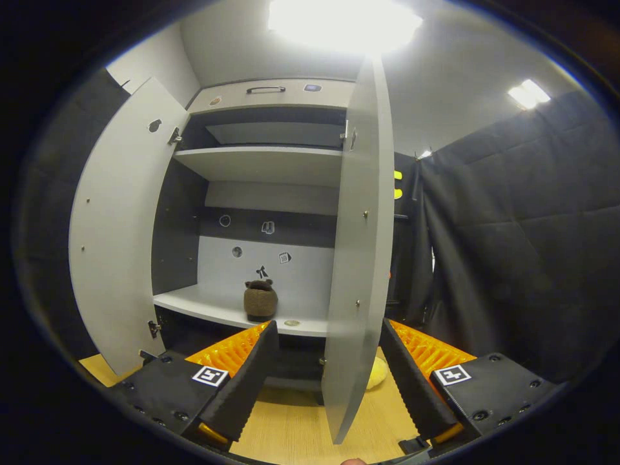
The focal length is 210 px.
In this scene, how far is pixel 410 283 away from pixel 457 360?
1207 millimetres

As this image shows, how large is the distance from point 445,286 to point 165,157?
1.337 meters

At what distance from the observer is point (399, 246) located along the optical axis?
1151 millimetres

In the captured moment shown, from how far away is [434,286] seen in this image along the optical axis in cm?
101.0

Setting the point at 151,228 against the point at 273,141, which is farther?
the point at 273,141

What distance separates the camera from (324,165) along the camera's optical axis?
542 millimetres

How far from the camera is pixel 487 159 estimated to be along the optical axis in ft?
2.183

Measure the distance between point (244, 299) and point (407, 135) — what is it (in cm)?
149.8

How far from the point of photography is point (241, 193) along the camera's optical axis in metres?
0.728

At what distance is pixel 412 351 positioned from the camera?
0.296ft

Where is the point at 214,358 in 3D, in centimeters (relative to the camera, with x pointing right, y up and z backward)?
(-5.6, -7.8, -8.7)

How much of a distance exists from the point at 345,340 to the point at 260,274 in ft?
1.687

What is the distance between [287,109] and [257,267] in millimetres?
570

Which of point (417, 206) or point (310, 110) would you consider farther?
point (417, 206)

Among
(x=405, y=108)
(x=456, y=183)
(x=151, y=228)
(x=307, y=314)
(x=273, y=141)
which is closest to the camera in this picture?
(x=151, y=228)

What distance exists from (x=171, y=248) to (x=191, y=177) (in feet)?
0.866

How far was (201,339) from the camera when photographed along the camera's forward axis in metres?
0.533

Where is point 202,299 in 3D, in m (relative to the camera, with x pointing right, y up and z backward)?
(-0.320, -0.217, -0.522)

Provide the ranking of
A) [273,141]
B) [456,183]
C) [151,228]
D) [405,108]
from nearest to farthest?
[151,228] < [273,141] < [456,183] < [405,108]

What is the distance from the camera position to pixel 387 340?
0.120 meters

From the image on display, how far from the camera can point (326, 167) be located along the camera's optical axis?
0.555m

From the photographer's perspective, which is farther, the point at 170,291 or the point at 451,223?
the point at 451,223

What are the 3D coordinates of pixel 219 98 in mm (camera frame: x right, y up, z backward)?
(-280, 446, -447)
